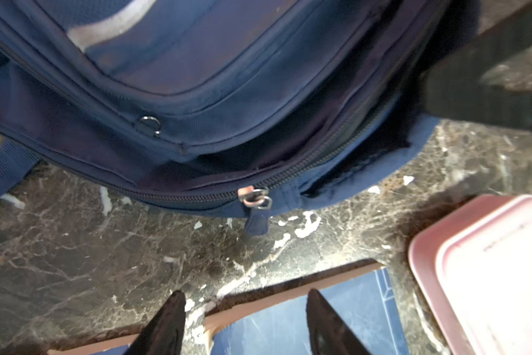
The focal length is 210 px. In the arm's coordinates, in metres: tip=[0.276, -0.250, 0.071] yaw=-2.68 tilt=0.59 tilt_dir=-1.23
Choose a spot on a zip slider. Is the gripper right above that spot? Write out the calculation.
Zip slider: at (255, 197)
Where the gripper would land: (236, 268)
Gap right in the picture ≈ 0.005 m
Gap up in the picture ≈ 0.044 m
Picture right, in the arm's axes = (cos(yaw), sin(yaw)) = (cos(-2.68), sin(-2.68)) = (-0.895, -0.445)
Picture up, in the arm's axes = (-sin(yaw), cos(yaw)) = (0.445, -0.895)
Move = gap right × picture right + gap up × picture up = 0.005 × (-0.895, -0.445) + 0.044 × (0.445, -0.895) = (0.015, -0.042) m
Target = tip + move = (0.276, -0.250) + (0.015, -0.042) = (0.291, -0.292) m
Distance to move = √(0.015² + (-0.042)²) = 0.045 m
Lined up (within 0.02 m)? 0.045 ≥ 0.02, so no
